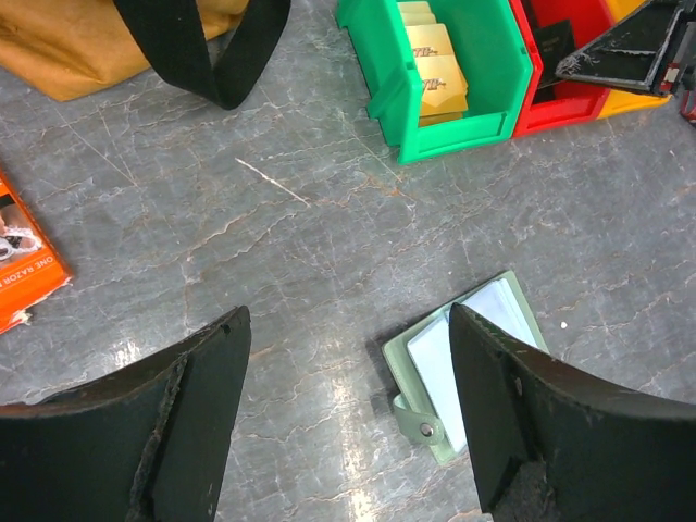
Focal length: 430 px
how far is the yellow bin at pixel <620, 102> off the gripper centerline, left or right in cm? Leave out the unit. Use signs: + is left.
Answer: -28.2
Project the fingertip-to-green bin at pixel <494, 60> vector onto the approach axis: how long is it in cm? Leave out the unit.
Answer: 29.4
is the green bin at pixel <494, 60> more right than the gripper fingers
Answer: yes
